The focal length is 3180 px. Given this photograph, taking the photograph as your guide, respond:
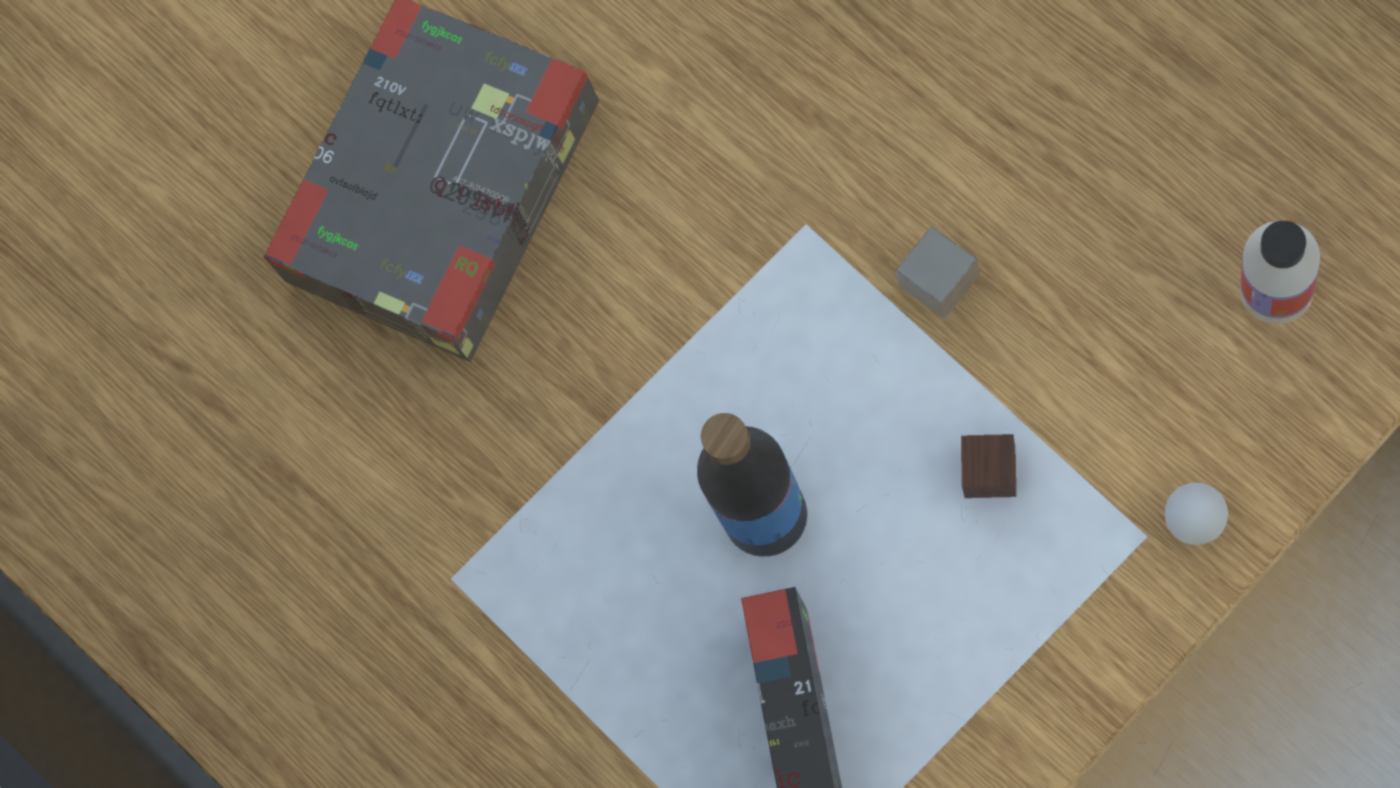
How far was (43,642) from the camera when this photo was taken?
7.491ft

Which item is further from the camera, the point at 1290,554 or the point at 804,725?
the point at 1290,554

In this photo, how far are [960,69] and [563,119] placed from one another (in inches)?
11.45

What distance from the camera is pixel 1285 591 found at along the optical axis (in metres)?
2.984

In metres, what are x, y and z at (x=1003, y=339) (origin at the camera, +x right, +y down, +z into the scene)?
(0.215, -0.039, 2.253)

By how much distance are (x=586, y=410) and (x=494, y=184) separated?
17.4cm

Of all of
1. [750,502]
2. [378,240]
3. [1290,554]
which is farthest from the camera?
[1290,554]

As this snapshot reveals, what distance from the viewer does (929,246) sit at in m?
2.235

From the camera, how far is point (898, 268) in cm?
223.4

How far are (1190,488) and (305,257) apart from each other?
2.114ft

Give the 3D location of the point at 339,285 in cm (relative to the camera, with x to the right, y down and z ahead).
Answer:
(-25.6, -7.7, 226.1)

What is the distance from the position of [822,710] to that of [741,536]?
131mm

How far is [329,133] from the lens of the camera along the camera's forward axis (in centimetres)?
229.2

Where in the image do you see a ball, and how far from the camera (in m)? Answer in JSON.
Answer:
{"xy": [1196, 513], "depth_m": 2.160}

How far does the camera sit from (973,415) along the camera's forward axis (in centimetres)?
224.1

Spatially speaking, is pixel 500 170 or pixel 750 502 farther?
pixel 500 170

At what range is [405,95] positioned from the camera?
7.520ft

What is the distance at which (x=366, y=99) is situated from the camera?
7.530 ft
